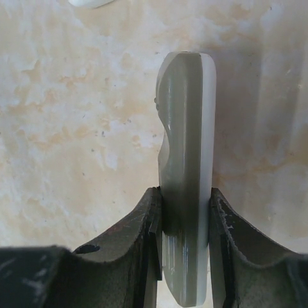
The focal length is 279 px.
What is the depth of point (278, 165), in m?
0.15
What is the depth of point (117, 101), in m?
0.19
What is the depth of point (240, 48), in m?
0.14
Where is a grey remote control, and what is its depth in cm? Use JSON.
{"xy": [185, 128], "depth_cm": 11.5}
